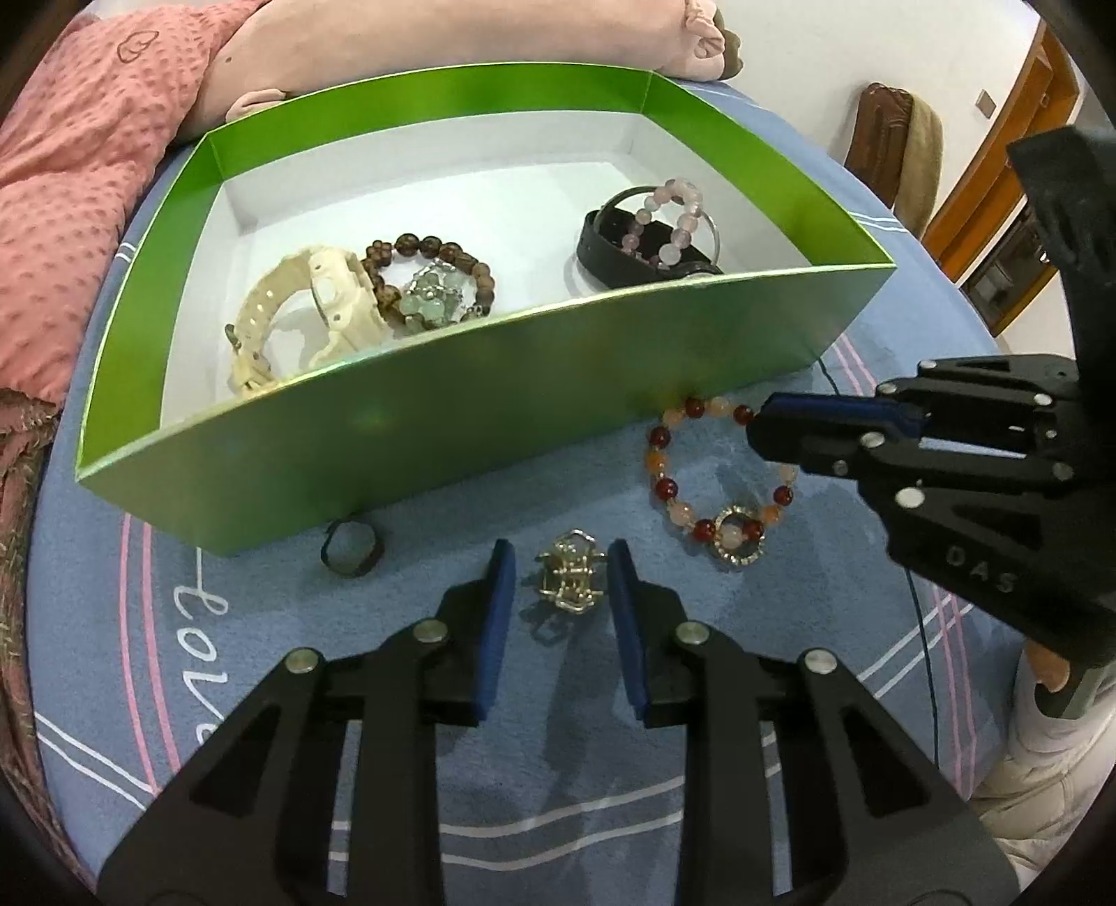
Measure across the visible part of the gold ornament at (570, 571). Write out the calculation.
Real span ≈ 1.6 cm
Edge pixels: (540, 571), (596, 571)
Span in the image = 596 - 540 = 56 px
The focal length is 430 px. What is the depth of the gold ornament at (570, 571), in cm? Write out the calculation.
Depth = focal length * real span / span in the image = 430 * 1.6 / 56 = 12.3 cm
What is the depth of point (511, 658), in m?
0.116
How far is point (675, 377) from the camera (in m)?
0.134
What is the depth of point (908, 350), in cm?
21.6
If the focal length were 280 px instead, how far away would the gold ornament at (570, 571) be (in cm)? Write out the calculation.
Depth = focal length * real span / span in the image = 280 * 1.6 / 56 = 8.0 cm
